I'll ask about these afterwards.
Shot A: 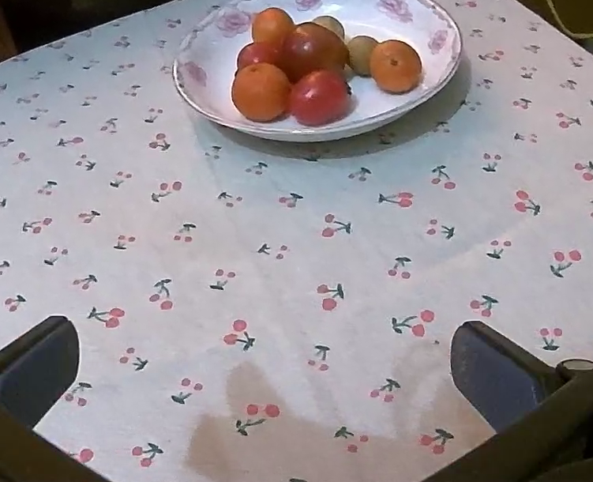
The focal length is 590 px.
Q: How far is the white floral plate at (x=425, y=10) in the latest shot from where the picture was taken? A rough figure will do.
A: 367 millimetres
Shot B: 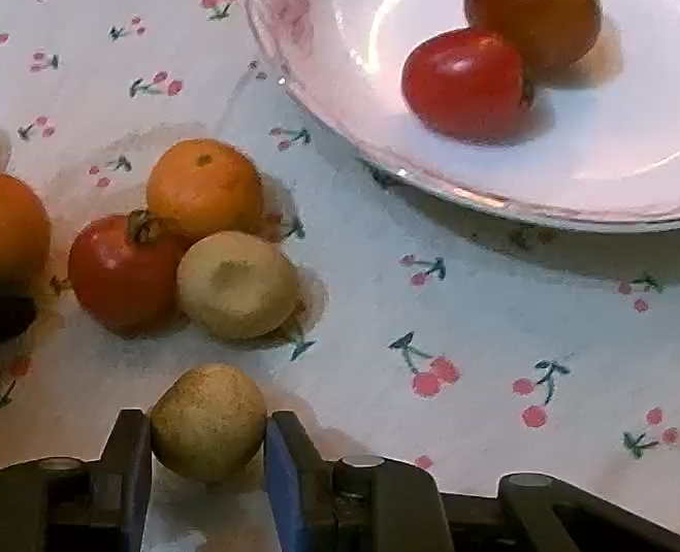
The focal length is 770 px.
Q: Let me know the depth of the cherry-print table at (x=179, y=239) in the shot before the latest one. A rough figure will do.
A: 302 millimetres
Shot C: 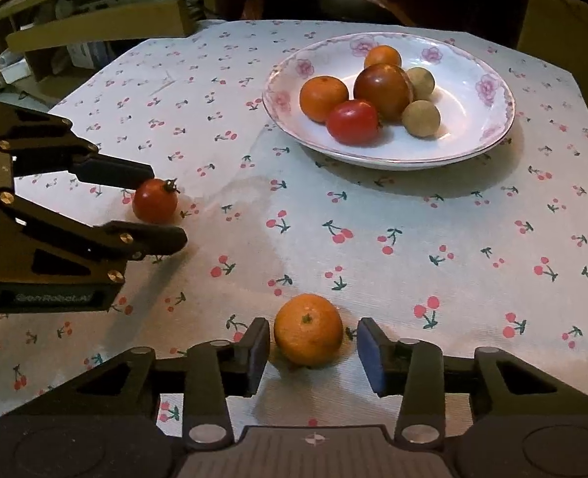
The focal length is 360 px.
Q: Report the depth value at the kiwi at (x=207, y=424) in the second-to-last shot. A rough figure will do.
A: 138 millimetres
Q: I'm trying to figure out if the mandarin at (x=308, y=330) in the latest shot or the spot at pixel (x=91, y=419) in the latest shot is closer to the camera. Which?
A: the spot at pixel (x=91, y=419) in the latest shot
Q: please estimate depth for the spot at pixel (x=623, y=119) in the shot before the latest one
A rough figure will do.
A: 217 millimetres
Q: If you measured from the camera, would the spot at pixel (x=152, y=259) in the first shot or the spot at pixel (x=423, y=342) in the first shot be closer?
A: the spot at pixel (x=423, y=342) in the first shot
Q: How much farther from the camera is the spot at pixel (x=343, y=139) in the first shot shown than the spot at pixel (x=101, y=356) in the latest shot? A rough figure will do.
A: 161 millimetres
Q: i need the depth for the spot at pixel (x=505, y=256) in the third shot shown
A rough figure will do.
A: 176 millimetres
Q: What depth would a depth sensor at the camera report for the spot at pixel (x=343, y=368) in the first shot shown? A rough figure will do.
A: 242 millimetres
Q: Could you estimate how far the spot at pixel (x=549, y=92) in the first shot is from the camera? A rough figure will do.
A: 341 millimetres
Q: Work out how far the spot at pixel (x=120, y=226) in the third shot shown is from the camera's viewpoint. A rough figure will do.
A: 164 millimetres
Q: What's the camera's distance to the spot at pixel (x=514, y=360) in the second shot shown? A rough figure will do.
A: 186 millimetres
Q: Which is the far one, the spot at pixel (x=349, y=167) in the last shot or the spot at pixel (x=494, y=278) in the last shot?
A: the spot at pixel (x=349, y=167) in the last shot
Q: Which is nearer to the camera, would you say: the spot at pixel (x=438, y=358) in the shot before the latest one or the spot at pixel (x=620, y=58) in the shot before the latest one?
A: the spot at pixel (x=438, y=358) in the shot before the latest one
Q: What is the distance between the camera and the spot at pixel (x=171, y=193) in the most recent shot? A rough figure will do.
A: 213 millimetres
